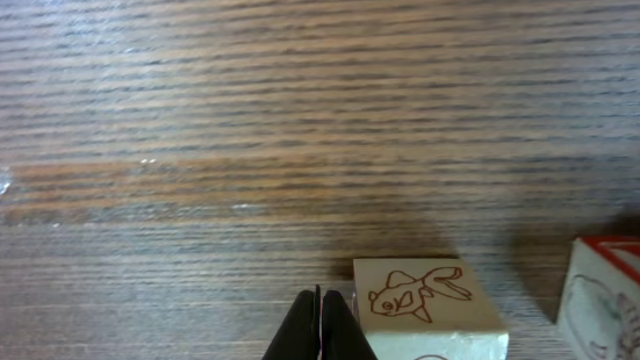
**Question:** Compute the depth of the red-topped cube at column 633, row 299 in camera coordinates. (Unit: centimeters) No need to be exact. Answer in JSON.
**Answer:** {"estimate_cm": 8}

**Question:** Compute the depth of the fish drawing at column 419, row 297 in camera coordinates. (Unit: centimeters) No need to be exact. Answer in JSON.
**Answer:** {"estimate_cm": 9}

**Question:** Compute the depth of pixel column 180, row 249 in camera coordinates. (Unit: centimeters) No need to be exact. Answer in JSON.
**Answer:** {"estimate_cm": 11}

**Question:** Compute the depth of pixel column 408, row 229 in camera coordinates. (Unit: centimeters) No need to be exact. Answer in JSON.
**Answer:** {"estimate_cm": 10}

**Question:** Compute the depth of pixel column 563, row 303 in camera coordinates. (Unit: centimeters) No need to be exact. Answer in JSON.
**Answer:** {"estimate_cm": 11}

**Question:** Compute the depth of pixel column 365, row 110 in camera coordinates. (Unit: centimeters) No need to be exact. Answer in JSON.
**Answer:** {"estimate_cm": 9}

